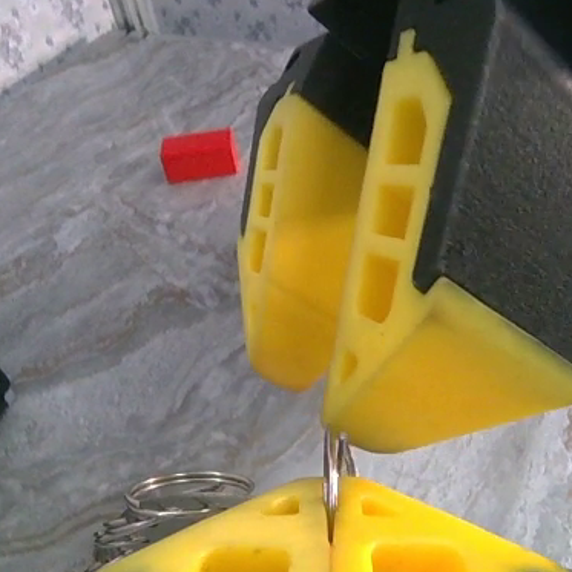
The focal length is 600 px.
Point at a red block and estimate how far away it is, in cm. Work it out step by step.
Pixel: (207, 155)
Edge pixels: (161, 161), (237, 150)
Apparent span = √((237 - 161)² + (161 - 150)²) = 77 px
True span ≈ 6.3 cm
Depth = focal length × true span / apparent span = 600 × 6.3 / 77 = 49.1 cm
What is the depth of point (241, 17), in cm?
79.4
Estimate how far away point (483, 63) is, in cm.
7.3
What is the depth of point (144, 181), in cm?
52.0
